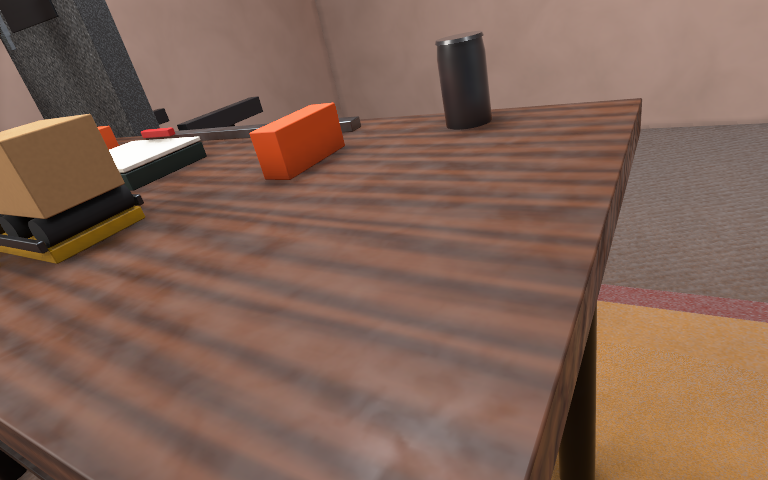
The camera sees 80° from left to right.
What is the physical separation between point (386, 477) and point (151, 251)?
1.337ft

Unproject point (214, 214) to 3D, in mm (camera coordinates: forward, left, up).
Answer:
(576, 212, 32)

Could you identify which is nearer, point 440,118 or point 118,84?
point 440,118

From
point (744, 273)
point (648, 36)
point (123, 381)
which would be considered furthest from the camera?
point (648, 36)

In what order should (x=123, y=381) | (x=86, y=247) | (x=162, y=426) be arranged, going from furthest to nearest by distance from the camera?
(x=86, y=247) > (x=123, y=381) > (x=162, y=426)

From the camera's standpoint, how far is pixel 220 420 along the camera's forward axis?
26.3 centimetres

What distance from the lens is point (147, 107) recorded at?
1.462 metres

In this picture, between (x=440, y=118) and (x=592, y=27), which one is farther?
(x=592, y=27)

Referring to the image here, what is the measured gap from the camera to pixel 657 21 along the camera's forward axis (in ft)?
8.132

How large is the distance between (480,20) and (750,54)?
1453 mm

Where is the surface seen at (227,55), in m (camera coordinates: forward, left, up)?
(2.789, 0.949, 1.119)

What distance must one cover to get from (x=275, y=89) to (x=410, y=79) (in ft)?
3.170

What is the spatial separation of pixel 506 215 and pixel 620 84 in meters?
2.778

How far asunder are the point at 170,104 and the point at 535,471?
8.965ft

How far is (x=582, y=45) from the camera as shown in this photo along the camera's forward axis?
2.706 metres

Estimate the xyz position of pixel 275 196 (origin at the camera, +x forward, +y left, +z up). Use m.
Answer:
(0.589, 0.139, 0.056)

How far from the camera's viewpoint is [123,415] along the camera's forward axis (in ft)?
0.928

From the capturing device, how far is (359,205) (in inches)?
19.86

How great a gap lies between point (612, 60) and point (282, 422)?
3.010m

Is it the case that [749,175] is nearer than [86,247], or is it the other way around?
[86,247]

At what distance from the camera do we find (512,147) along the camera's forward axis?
57.0cm

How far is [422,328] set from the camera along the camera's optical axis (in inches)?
11.73

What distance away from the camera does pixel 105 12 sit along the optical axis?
1335 mm
